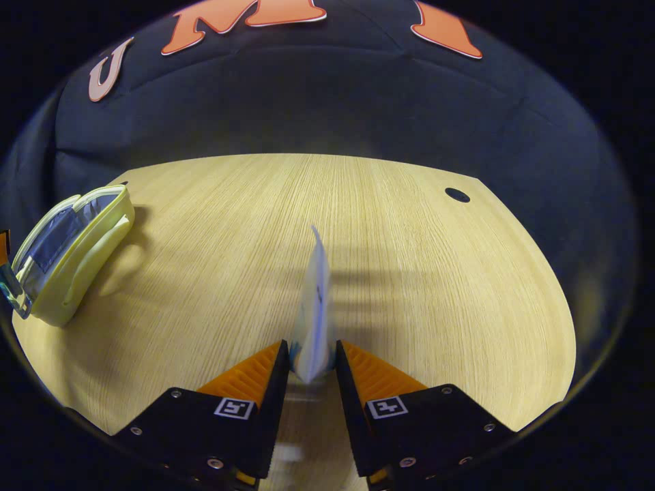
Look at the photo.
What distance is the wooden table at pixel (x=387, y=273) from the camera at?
21.5 cm or so.

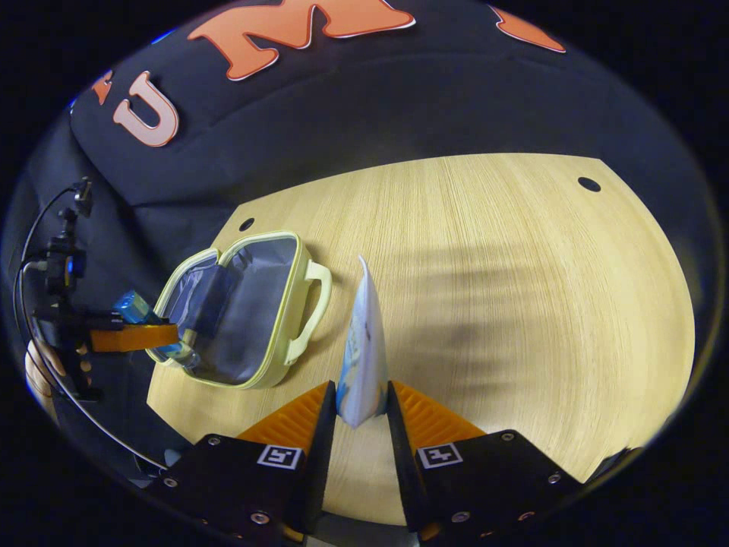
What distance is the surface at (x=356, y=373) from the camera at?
11.8 cm or so.

